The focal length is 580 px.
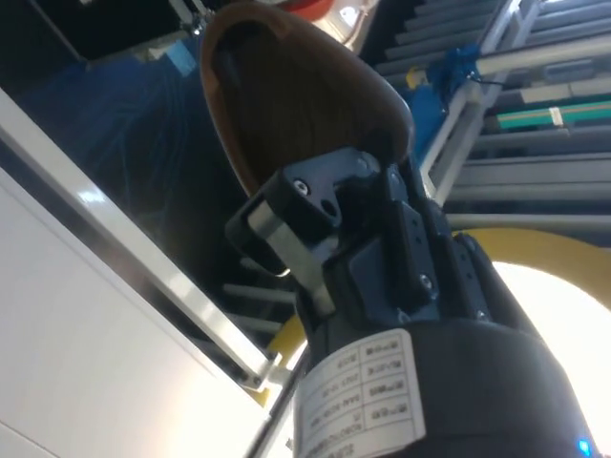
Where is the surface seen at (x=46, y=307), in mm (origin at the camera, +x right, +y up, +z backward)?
(-600, -157, -1344)

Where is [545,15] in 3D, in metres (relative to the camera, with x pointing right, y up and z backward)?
(1.387, 1.305, -3.416)

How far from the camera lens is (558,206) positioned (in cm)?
250.8

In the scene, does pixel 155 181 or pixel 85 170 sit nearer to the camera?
pixel 85 170

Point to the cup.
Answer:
[296,105]

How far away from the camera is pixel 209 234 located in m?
3.21

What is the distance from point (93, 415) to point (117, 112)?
5.476 feet

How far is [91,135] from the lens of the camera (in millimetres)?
2625

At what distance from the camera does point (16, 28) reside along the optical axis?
2325 mm

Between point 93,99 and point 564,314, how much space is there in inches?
84.70

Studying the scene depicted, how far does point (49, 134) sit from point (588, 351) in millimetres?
2278

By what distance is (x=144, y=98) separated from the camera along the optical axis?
2805mm

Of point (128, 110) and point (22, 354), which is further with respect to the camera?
point (128, 110)

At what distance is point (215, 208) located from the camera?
3.22 metres

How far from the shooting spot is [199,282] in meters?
3.20

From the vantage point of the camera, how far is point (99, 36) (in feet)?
7.55

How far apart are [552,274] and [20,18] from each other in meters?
2.30

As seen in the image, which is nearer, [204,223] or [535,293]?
[535,293]
